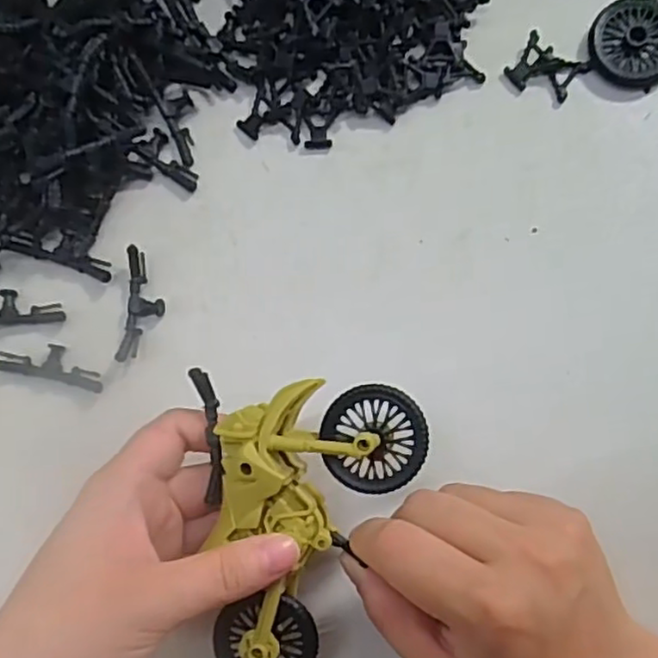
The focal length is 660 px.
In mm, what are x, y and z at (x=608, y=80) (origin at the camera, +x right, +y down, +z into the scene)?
(119, -104, 288)

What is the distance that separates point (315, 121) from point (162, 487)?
0.554 ft

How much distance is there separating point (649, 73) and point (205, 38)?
0.189 metres

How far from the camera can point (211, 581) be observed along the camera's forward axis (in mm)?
202

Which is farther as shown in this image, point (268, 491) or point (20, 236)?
point (20, 236)

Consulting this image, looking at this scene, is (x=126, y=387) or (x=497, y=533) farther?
(x=126, y=387)

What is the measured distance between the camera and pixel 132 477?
22.6 centimetres

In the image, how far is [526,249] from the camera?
27.9cm

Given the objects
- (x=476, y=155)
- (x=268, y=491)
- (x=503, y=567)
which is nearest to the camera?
(x=503, y=567)

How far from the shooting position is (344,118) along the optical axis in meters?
0.303

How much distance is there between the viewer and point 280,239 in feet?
0.980

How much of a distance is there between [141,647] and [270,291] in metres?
0.153

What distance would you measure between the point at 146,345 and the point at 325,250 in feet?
0.286

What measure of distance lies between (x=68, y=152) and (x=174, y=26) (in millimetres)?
73

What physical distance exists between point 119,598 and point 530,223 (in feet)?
0.693

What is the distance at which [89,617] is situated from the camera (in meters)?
0.194

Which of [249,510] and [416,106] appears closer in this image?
[249,510]

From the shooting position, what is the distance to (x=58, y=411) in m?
0.295

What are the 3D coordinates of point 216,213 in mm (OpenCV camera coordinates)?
(-48, -49, 305)

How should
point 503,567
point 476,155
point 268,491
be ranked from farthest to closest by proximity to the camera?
1. point 476,155
2. point 268,491
3. point 503,567

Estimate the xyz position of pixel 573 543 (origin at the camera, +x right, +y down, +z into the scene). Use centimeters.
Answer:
(7.6, 6.6, 19.4)

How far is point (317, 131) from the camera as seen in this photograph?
303 mm

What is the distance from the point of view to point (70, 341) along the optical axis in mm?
299
